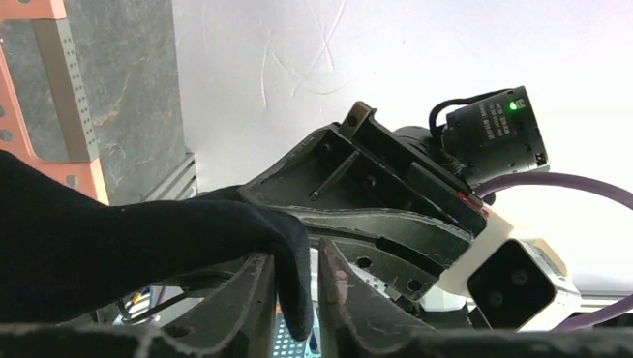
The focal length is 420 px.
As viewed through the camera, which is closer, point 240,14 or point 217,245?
point 217,245

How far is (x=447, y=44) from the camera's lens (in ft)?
2.33

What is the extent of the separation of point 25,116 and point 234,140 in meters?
0.53

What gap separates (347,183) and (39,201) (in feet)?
0.46

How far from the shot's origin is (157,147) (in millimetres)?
584

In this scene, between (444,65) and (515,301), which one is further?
(444,65)

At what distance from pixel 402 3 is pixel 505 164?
51.4 centimetres

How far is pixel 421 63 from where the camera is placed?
0.72 metres

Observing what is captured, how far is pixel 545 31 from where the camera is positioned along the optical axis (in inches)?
27.77

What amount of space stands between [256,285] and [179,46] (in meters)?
0.68

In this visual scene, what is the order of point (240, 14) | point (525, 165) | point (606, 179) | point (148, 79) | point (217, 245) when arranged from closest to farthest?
point (217, 245) → point (525, 165) → point (148, 79) → point (240, 14) → point (606, 179)

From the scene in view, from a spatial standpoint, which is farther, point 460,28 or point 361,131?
point 460,28

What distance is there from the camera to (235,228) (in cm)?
14.1

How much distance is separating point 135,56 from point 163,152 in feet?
0.49

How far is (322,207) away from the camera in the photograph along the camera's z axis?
0.656 ft

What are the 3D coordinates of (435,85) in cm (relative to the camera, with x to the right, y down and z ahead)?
(20.3, -16.0, 73.4)

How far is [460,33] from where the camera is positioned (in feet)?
2.32

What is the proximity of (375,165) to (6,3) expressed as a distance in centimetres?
20.4

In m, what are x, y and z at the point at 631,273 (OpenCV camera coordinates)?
(0.632, 0.190, 0.848)

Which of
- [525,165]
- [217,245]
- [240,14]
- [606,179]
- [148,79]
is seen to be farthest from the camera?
[606,179]

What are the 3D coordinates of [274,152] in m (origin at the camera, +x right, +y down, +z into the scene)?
(-0.078, -0.048, 0.766)

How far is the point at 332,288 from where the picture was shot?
0.10 m

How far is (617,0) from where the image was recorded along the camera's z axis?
0.69m
